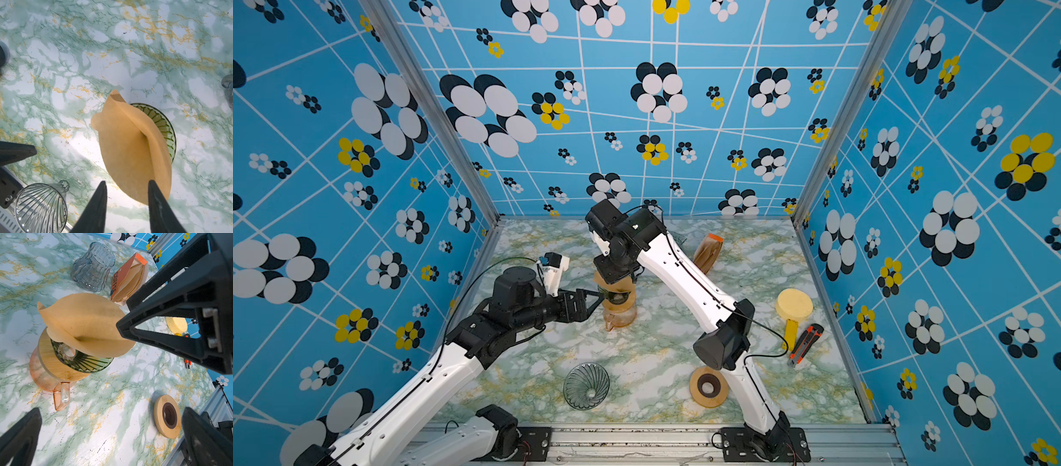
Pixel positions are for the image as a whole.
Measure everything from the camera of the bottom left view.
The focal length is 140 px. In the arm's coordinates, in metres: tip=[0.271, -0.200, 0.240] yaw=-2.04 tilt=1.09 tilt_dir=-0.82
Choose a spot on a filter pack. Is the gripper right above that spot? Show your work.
Filter pack: at (128, 279)
Spot straight below the gripper: (39, 418)
Gap right in the image ~ 0.156 m
Gap up in the image ~ 0.342 m
Image right, in the arm's axes = (cos(yaw), sin(yaw)) = (cos(-2.04), sin(-2.04)) = (-0.452, -0.892)
Image up, in the arm's axes = (-sin(yaw), cos(yaw)) = (0.892, -0.452)
Move = gap right * image right + gap up * image up = 0.156 * (-0.452, -0.892) + 0.342 * (0.892, -0.452) = (0.235, -0.294) m
Target = tip + move = (0.271, -0.200) + (0.235, -0.294) = (0.506, -0.494) m
Length of the move = sqrt(0.235**2 + (-0.294)**2) = 0.376 m
Lined up (within 0.02 m)? 0.376 >= 0.02, so no
